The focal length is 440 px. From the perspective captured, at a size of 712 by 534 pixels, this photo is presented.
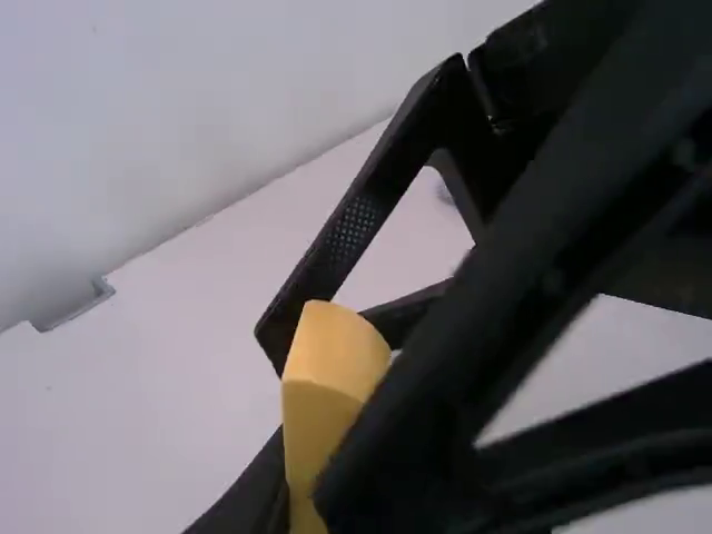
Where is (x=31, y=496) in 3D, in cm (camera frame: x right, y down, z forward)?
(-20.3, 13.7, 26.2)

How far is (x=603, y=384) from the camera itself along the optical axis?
12.88 inches

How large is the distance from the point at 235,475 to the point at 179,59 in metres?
0.37

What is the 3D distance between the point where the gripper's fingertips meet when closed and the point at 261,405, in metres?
0.24

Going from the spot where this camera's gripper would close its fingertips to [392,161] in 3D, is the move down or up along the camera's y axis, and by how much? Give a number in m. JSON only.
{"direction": "up", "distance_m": 0.059}

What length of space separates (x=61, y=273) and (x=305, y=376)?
435 mm

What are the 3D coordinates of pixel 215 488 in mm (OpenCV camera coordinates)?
(-93, 135, 267)

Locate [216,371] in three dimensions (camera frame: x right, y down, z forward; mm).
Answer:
(-115, 77, 333)

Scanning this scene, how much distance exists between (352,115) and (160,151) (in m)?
0.31

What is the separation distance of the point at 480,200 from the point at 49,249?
16.49 inches

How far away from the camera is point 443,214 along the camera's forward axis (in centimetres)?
49.7

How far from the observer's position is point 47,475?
27.2 centimetres

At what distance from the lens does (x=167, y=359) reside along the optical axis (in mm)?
340

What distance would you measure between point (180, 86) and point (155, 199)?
0.12 metres

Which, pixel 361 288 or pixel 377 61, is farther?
pixel 377 61

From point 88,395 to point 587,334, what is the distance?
0.40 meters

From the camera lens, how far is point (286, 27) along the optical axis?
0.50 m

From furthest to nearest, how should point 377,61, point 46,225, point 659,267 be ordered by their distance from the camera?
point 377,61, point 46,225, point 659,267

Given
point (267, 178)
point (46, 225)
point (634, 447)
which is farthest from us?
point (267, 178)

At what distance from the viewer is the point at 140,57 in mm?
384

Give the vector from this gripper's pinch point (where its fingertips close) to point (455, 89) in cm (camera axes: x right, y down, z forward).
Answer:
(2.0, -7.7, 0.5)

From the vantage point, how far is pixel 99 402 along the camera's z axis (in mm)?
311

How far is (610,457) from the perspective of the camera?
51 mm

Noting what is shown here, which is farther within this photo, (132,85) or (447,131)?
(132,85)

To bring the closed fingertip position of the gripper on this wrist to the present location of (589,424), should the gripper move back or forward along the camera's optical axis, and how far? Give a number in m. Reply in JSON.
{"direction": "back", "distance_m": 0.040}

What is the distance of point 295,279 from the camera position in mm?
94

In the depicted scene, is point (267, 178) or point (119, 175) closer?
point (119, 175)
